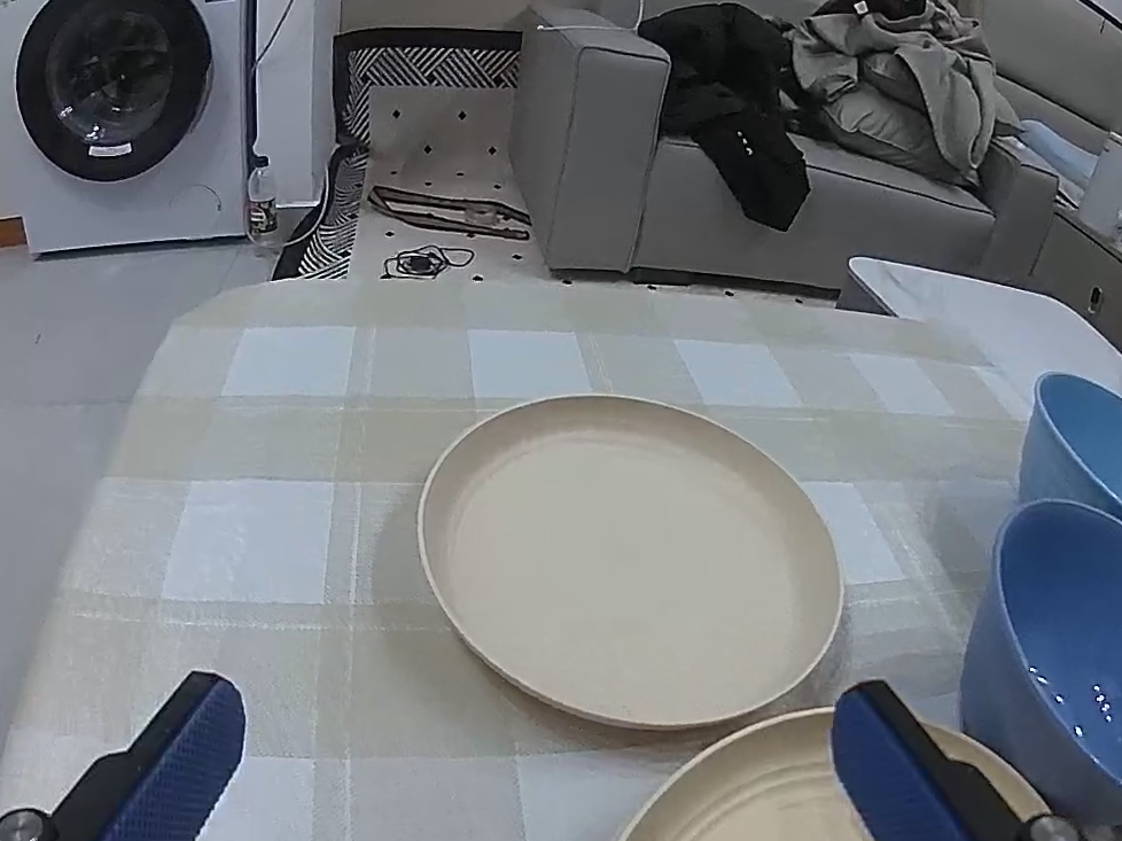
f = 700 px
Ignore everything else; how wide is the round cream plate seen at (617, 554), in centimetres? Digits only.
21.7
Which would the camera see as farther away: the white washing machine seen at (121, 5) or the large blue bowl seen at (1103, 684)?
white washing machine
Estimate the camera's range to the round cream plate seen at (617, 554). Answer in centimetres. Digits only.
36.0
